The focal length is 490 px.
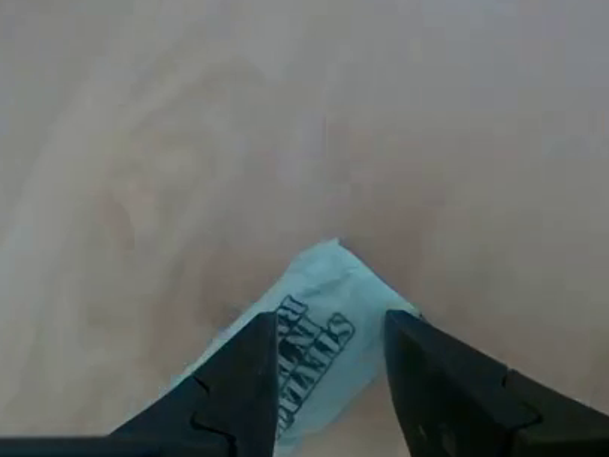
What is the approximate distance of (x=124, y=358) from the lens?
123mm

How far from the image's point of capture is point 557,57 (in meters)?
0.116

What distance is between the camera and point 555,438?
0.181 ft

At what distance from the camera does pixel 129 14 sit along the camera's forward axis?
12.5 cm

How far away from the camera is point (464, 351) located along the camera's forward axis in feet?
0.273

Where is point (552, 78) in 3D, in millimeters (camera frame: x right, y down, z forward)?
(58, -35, 116)

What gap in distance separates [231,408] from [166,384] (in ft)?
0.215

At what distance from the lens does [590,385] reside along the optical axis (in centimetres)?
11.3

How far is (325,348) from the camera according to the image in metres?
0.115

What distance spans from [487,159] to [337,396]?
2.62 inches

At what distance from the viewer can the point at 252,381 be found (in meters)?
0.071

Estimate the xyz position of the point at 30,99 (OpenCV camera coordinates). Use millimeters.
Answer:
(-73, -34, 126)

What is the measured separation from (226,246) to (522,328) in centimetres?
7.3

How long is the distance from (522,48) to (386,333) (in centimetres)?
7.4

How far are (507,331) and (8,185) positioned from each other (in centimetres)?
13.3

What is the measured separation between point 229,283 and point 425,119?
0.062 metres

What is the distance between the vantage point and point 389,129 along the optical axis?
119mm

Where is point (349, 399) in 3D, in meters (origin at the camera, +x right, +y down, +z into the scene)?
(0.011, 0.041, 0.117)
